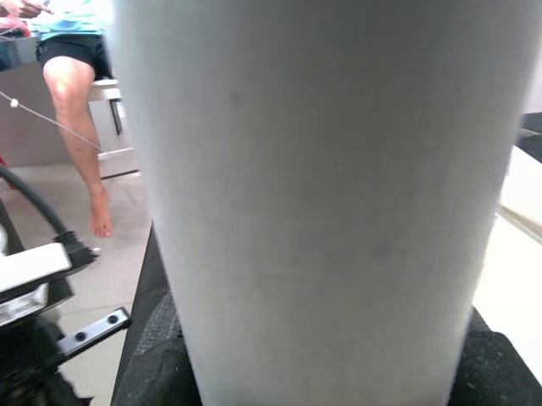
Need depth of the spot at pixel x=457, y=146 from the camera. Report lengths in inches.
1.6 inches
how far away is the spot at pixel x=518, y=355 from the camera in this shot
Report lengths in inches.
2.4 inches
From where the camera stands, is the spot at pixel x=125, y=328 or the spot at pixel x=190, y=95 closer?
the spot at pixel x=190, y=95
In this picture, how far from the camera is the spot at pixel x=324, y=344? Report lengths in inches.
2.1 inches
